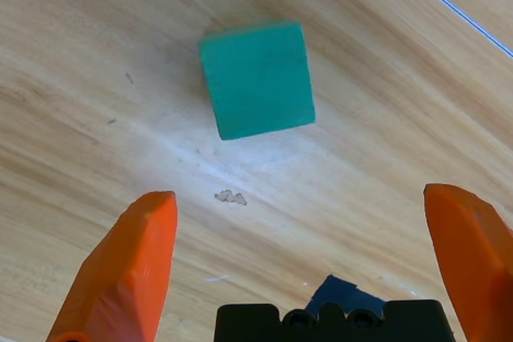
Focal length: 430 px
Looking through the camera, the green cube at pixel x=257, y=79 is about 167 mm away.
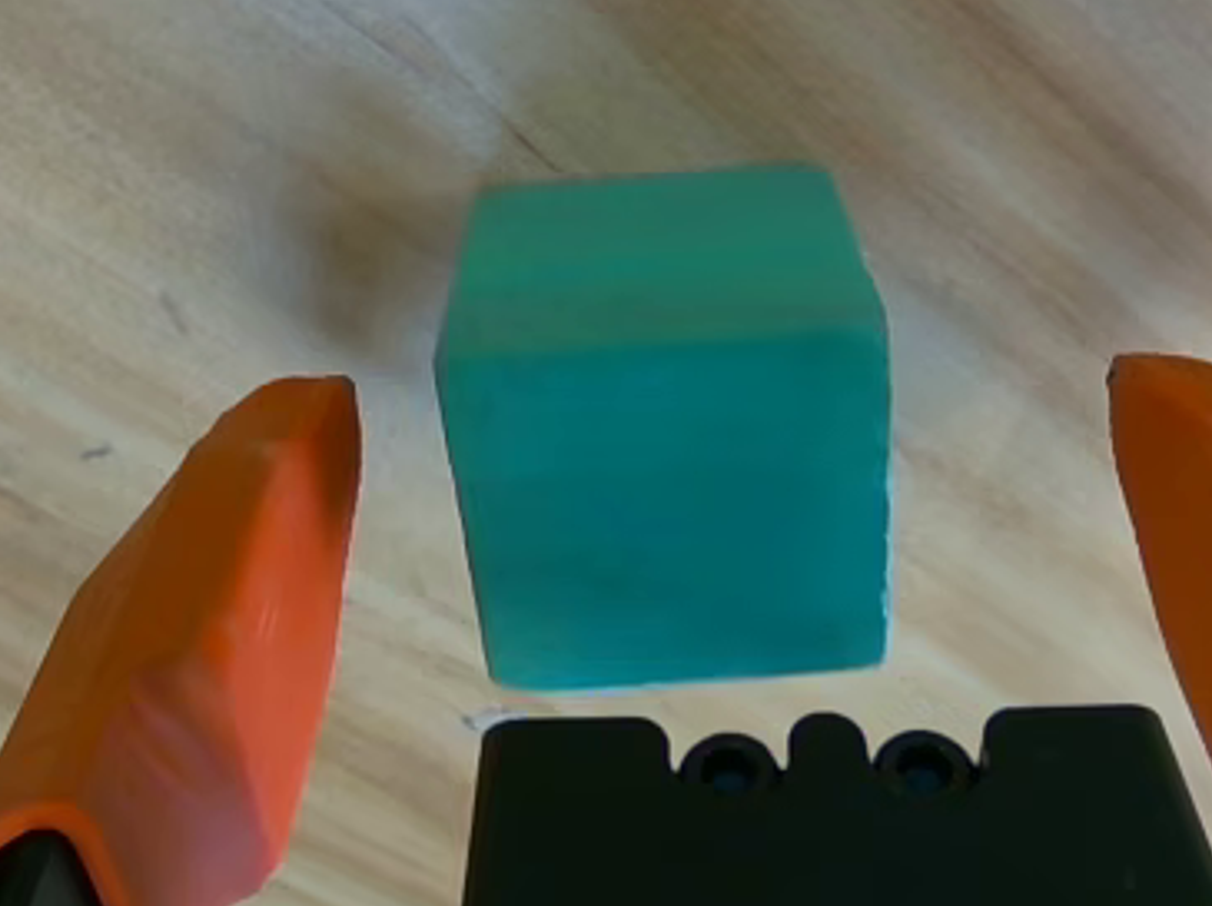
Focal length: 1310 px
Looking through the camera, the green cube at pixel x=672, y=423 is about 117 mm away.
